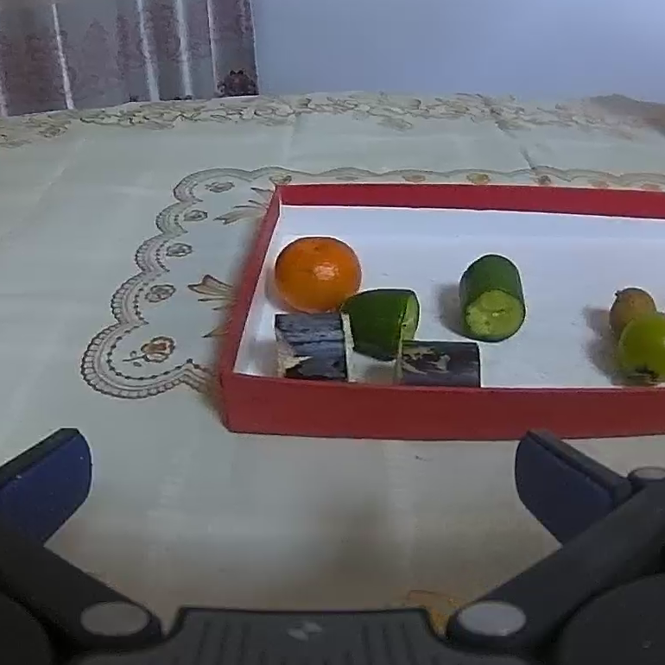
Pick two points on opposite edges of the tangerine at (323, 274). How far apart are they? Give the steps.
Real size ≈ 4.4 cm
Edges: (275, 274), (360, 274)
Apparent size = 360 - 275 = 85 px
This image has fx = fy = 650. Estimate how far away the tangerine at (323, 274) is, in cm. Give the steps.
Depth = focal length * real size / apparent size = 650 * 4.4 / 85 = 33.6 cm
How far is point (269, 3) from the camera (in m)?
1.30
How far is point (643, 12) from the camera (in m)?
0.98
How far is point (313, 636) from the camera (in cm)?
5.8
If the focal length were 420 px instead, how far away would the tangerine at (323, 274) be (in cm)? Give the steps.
Depth = focal length * real size / apparent size = 420 * 4.4 / 85 = 21.7 cm
